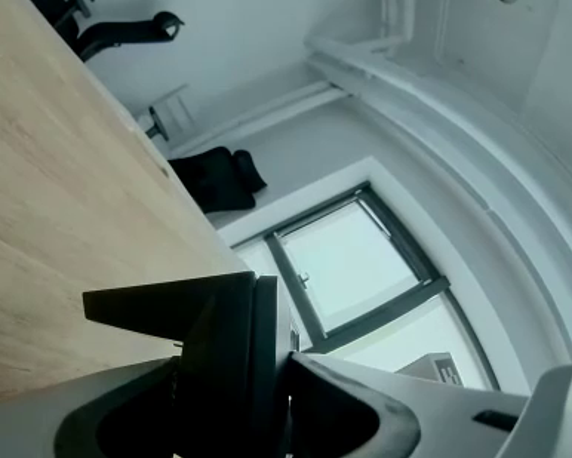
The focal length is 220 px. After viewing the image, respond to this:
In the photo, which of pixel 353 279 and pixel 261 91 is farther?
pixel 261 91

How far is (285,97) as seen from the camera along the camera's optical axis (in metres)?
1.843

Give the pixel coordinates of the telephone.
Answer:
[203,313]

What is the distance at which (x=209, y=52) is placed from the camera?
1.531 metres

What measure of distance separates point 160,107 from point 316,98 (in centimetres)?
132.5

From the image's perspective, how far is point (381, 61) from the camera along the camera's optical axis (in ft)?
4.518

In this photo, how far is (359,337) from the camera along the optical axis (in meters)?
1.301

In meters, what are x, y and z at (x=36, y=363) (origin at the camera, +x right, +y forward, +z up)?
(-0.108, 0.050, -0.060)

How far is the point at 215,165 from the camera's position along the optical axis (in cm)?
147.9

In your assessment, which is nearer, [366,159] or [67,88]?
[67,88]

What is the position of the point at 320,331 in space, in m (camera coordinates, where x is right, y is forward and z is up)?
(0.239, 1.366, -0.640)

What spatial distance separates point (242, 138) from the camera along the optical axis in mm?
1815

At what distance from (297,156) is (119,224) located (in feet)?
5.667

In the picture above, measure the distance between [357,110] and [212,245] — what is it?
1980 millimetres

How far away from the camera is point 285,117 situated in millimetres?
1818

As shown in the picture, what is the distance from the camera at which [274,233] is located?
1.800 m

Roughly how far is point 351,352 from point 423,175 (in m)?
1.261

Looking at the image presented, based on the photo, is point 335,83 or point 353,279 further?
point 335,83
